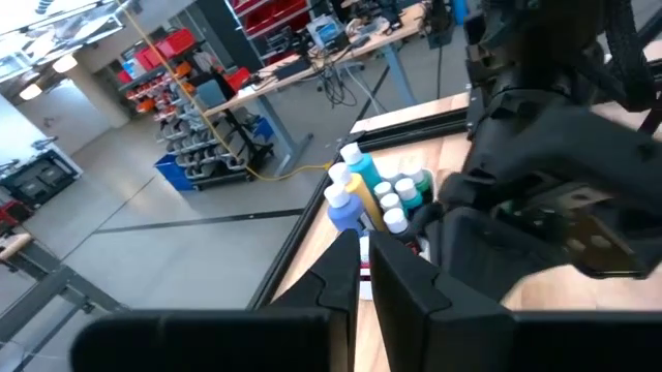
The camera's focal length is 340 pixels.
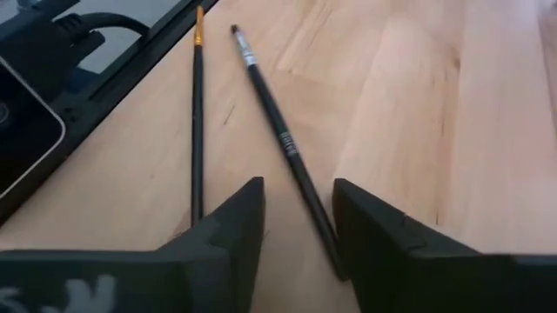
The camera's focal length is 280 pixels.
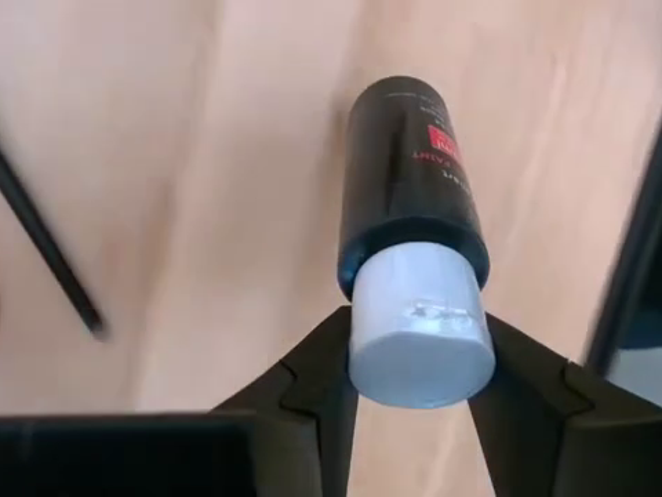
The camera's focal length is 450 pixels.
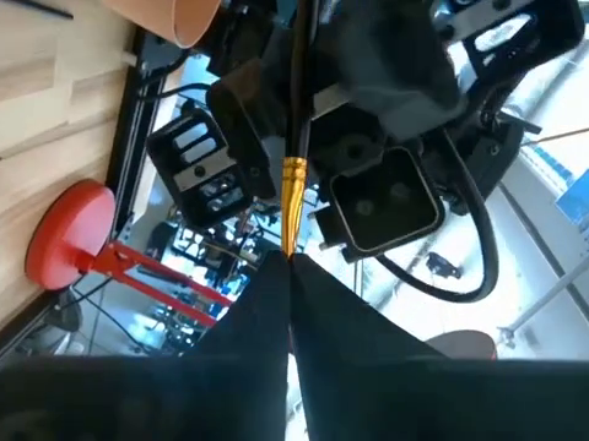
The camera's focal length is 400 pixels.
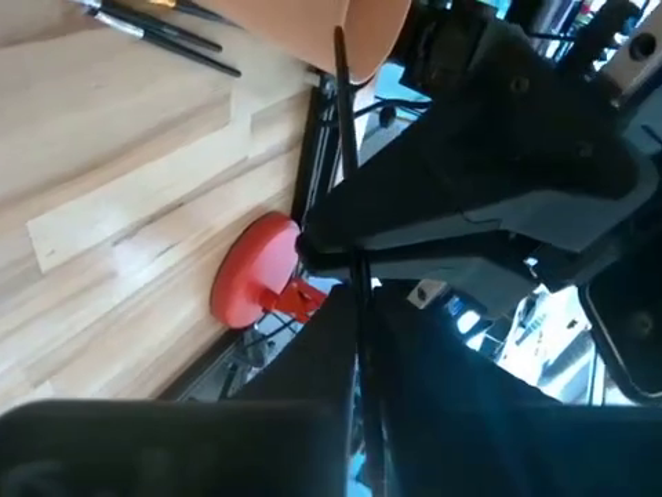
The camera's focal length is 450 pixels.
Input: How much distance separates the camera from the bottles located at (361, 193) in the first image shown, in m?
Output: 0.48 meters
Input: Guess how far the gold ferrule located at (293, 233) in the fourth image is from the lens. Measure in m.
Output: 0.11 meters
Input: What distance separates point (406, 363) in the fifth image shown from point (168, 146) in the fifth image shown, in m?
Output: 0.29 meters
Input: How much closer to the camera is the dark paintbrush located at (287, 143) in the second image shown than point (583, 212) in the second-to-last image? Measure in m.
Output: 2.63 meters
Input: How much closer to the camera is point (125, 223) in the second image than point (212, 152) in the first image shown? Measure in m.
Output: 3.17 meters
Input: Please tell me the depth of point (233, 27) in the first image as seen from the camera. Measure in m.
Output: 5.20 meters
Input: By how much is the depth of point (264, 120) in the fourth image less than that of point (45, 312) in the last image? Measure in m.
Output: 0.12 meters
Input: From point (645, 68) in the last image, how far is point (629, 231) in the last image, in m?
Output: 0.05 meters
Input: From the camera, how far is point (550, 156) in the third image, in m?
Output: 0.19 meters
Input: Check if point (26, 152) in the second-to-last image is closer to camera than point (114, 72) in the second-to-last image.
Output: Yes
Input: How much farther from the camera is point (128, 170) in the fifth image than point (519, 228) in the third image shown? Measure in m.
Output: 0.10 meters
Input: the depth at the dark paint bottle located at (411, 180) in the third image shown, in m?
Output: 0.10 meters
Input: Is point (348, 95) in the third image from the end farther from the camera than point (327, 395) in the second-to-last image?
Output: Yes
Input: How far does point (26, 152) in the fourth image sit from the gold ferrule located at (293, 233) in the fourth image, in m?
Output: 0.34 meters
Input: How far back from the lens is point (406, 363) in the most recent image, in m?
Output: 0.07 meters
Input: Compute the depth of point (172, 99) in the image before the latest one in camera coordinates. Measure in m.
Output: 0.61 meters
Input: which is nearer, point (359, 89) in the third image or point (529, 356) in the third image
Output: Point (529, 356) in the third image
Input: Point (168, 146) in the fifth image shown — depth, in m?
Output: 0.32 meters
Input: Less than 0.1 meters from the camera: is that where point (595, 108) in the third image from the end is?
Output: No
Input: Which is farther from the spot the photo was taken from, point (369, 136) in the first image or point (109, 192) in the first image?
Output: Point (109, 192) in the first image
